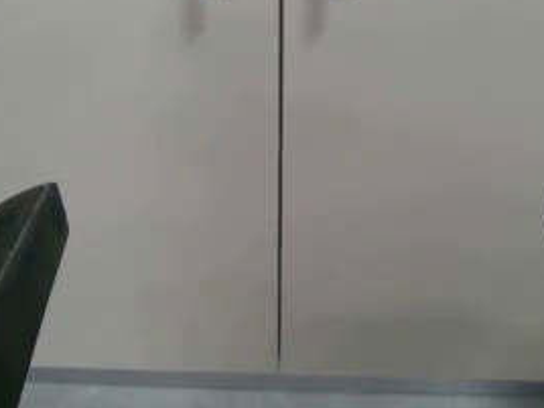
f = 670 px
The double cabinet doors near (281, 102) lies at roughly 44.1 centimetres from the camera.
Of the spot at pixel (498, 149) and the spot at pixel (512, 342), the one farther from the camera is the spot at pixel (512, 342).
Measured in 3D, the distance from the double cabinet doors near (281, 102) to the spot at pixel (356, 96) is 5.0 centimetres.
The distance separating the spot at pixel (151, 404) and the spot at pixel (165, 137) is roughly 38.1 centimetres.
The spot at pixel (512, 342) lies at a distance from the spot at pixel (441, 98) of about 28.1 centimetres.
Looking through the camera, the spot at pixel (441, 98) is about 42.6 centimetres away.
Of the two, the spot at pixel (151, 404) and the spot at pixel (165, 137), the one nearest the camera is the spot at pixel (165, 137).
